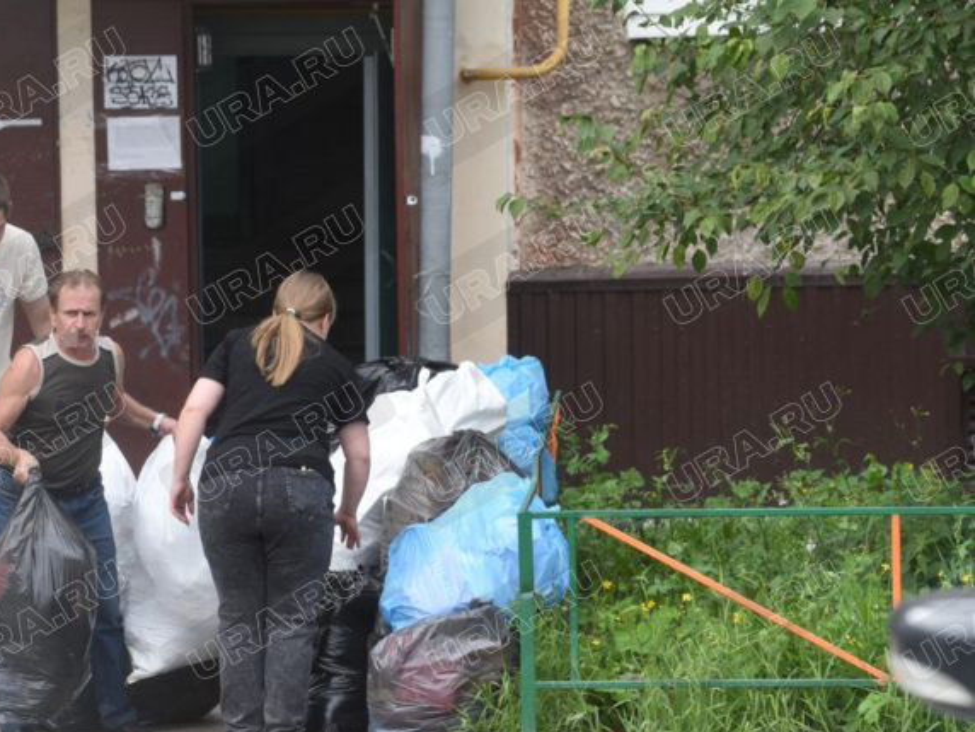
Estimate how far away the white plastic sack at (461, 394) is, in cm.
1370.7
